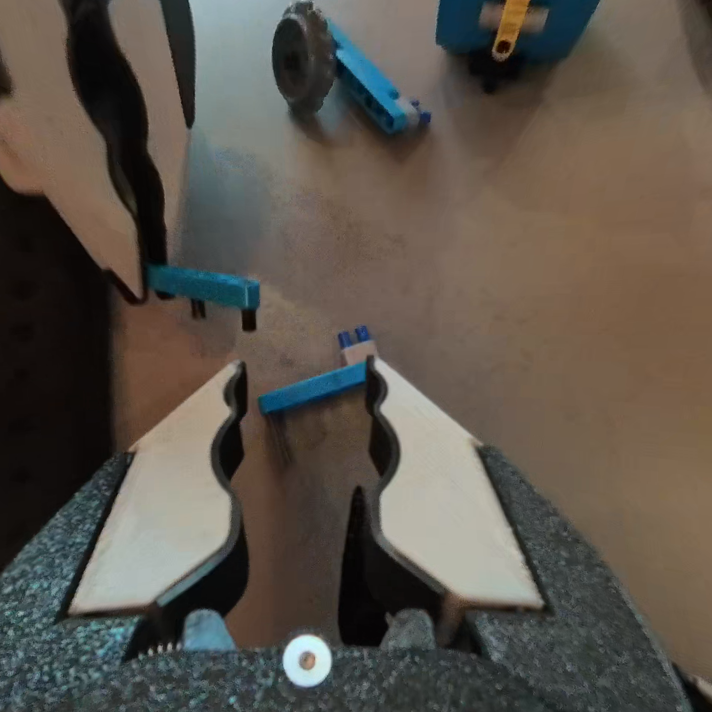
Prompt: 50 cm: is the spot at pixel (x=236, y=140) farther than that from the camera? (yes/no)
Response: No

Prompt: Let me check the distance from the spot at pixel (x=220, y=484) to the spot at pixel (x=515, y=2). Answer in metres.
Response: 0.201

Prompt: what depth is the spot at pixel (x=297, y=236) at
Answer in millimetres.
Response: 197

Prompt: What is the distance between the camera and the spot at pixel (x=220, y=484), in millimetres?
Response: 78

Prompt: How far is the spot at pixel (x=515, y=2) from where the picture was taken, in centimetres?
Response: 17.4

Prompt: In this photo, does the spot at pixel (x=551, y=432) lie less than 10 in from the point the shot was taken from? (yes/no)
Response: Yes

